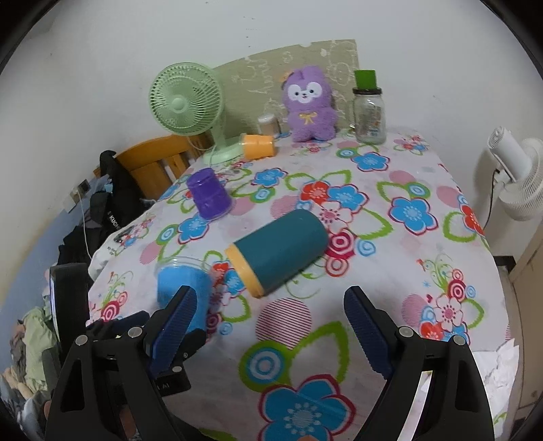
Looking at the picture, what's the actual width of the orange cup near (257, 146)? Answer: 7.8 cm
Looking at the picture, what's the actual width of the purple cup near (212, 199)? Answer: 5.7 cm
Please determine how far apart the purple plush toy near (306, 91) and the orange cup near (257, 146) are. Answer: 20.5 cm
